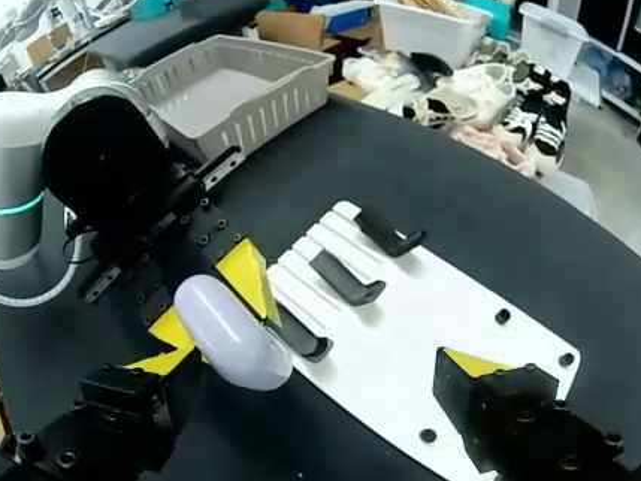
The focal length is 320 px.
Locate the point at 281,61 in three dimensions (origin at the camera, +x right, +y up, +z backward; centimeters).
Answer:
(-6.7, 30.5, -47.5)

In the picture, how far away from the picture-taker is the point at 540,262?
275 millimetres

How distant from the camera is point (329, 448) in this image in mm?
207

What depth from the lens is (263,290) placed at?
13.0cm

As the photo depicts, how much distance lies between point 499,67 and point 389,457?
1.050 m

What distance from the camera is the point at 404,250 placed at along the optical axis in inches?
10.64

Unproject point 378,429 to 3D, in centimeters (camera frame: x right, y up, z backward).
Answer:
(4.4, -14.4, -20.6)

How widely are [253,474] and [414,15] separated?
1.260 meters

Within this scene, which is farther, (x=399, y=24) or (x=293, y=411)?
(x=399, y=24)

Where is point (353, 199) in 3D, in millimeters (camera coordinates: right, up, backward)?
(36, 45, -345)

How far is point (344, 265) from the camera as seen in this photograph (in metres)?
0.266

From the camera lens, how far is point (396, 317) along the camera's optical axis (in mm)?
256

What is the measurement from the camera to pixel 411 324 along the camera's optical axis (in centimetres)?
25.1

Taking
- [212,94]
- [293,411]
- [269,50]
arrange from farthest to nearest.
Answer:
[212,94]
[269,50]
[293,411]

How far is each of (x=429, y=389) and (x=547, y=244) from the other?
0.696ft

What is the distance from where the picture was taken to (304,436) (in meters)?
0.214

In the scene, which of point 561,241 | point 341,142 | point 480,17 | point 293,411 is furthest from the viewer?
point 480,17

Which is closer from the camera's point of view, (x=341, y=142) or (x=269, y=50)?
(x=341, y=142)

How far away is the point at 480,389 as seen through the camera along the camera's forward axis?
0.075 m

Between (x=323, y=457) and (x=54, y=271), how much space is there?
42.2cm

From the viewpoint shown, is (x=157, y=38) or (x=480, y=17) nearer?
(x=480, y=17)

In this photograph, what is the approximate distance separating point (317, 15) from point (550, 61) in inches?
41.71

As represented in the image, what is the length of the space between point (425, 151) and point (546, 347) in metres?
0.276
